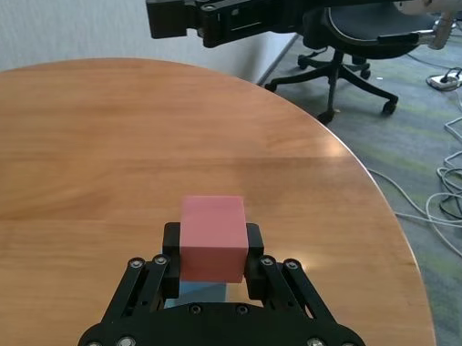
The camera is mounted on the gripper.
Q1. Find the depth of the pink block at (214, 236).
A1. 15.6 centimeters

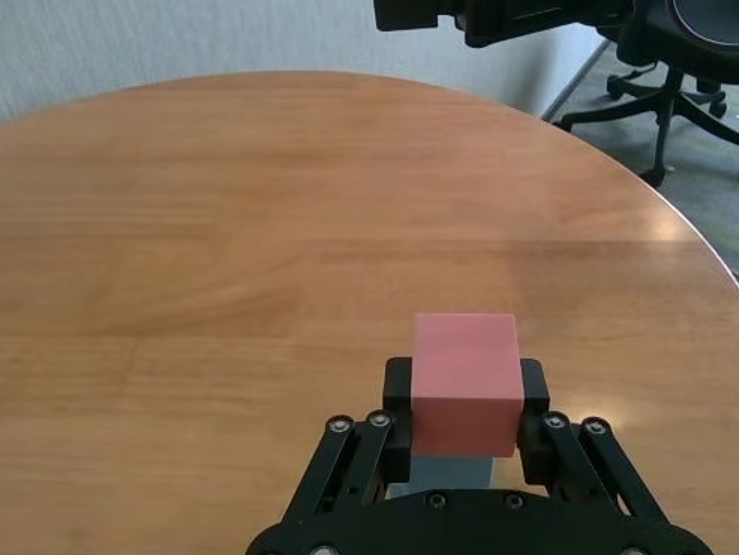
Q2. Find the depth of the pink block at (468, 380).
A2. 16.1 centimeters

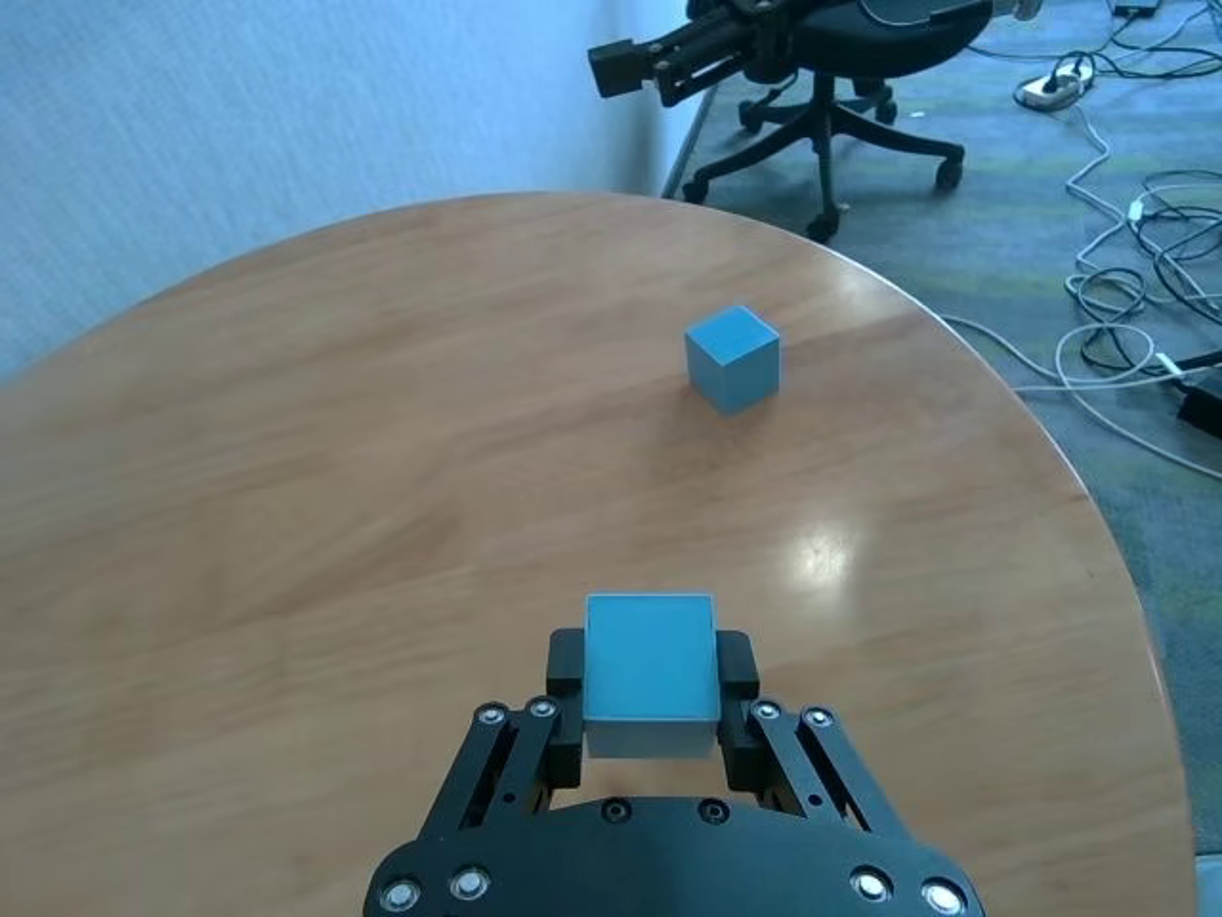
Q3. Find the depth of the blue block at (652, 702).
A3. 16.0 centimeters

